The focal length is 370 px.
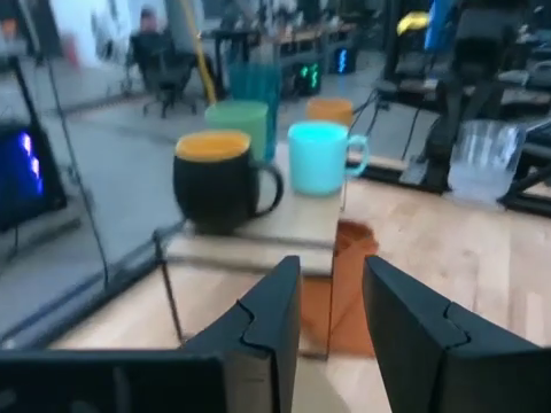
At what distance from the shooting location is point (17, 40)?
8.324 ft

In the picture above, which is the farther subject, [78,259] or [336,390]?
[78,259]

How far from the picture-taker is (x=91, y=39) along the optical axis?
4643 millimetres

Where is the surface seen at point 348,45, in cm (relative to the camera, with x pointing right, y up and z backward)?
(105.6, 232.3, -530.0)

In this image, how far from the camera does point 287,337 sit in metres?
0.073

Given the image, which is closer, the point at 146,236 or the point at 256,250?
the point at 256,250

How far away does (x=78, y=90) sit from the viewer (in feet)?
15.580

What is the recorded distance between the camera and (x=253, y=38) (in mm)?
4649

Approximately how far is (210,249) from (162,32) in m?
4.372

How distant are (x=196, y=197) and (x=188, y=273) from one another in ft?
0.817

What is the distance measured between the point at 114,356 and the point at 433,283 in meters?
0.630

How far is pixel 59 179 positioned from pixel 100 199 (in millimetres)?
397

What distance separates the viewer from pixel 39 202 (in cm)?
231.8

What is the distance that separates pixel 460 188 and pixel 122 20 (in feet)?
16.884

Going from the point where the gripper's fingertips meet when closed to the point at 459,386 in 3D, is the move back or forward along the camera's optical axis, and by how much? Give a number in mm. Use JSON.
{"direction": "back", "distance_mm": 55}

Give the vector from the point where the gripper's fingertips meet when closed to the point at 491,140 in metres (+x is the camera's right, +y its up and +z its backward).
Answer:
(0.209, 0.089, -0.264)

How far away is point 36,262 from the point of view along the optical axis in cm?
209.9

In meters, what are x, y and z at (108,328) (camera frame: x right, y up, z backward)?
(-0.234, -0.173, -0.535)

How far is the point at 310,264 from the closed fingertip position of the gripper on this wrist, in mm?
308

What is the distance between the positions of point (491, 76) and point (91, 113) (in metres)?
5.259

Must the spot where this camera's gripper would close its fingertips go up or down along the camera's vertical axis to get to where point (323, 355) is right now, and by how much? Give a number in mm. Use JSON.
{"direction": "down", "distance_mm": 173}

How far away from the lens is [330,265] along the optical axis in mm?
409

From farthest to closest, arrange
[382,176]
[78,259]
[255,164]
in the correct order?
[78,259] → [382,176] → [255,164]

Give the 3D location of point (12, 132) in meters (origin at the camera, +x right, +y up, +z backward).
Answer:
(-1.469, 0.414, -2.158)

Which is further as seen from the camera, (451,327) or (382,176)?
(382,176)

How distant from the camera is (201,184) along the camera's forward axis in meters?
0.417

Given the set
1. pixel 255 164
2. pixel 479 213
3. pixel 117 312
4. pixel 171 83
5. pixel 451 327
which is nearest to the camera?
pixel 451 327
